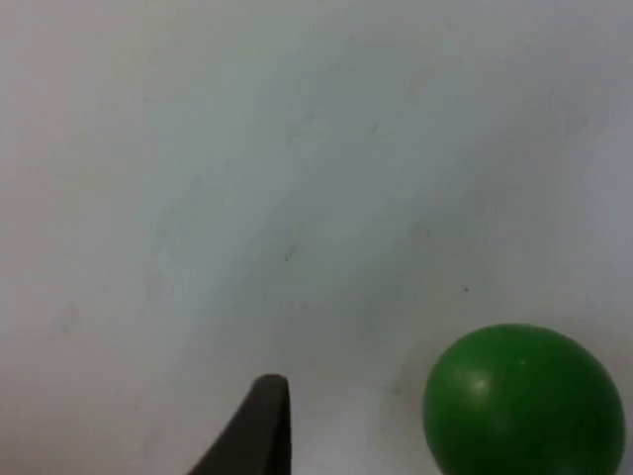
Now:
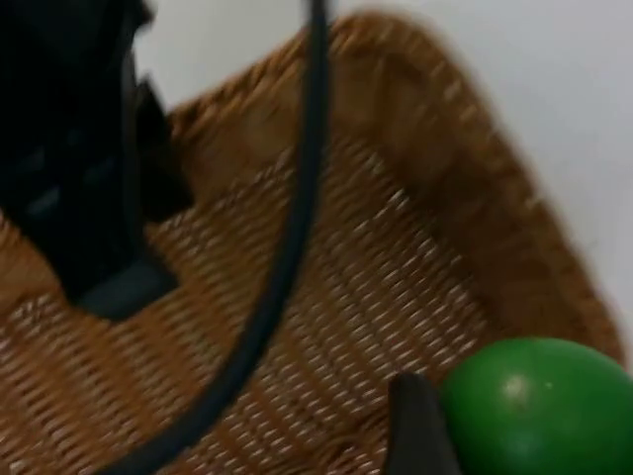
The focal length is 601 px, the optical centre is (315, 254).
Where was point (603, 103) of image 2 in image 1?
[147, 183]
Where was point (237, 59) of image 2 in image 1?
out of view
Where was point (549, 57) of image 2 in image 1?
[14, 139]
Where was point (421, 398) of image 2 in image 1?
on the gripper
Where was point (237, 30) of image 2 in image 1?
out of view
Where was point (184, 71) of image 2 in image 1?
out of view
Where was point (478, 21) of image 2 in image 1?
out of view
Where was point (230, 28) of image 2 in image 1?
out of view
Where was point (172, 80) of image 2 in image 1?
out of view
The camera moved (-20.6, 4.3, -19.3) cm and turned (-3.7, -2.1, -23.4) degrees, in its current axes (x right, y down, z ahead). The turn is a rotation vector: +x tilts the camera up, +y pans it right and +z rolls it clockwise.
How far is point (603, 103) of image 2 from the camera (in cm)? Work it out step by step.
Match in image 1: (147, 183)
Lens distortion: small
Corrected for the turn = (147, 183) rotated by (3.7, 2.1, 23.4) degrees = (218, 88)
Shift in x = 218 - 603 = -385 px
Pixels from centre = 218 - 315 = -97 px
Depth = (focal length * move right - pixels from centre * move ahead) / shift = (601 * (-20.6) - (-97) * (-19.3)) / (-385) = (-12380.6 - 1872.1) / (-385) = -14252.7 / (-385) = 37.0 cm
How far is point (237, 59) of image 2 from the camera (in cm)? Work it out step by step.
Match in image 1: out of view, so can't triangulate
Depth: about 37.3 cm
